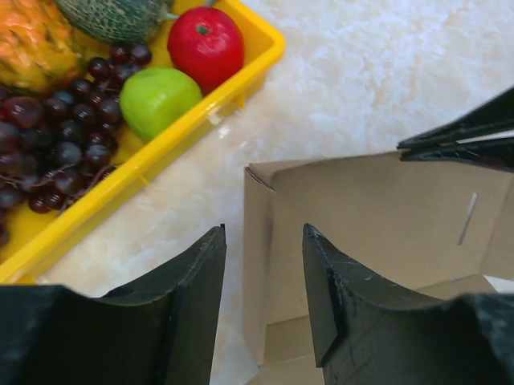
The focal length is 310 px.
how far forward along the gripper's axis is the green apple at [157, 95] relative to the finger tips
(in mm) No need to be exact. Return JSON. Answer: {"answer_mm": 150}
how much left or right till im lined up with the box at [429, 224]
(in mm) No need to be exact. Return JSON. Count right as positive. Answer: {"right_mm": 131}
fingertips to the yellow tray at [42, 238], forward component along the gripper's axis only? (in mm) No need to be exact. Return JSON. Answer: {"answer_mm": 36}
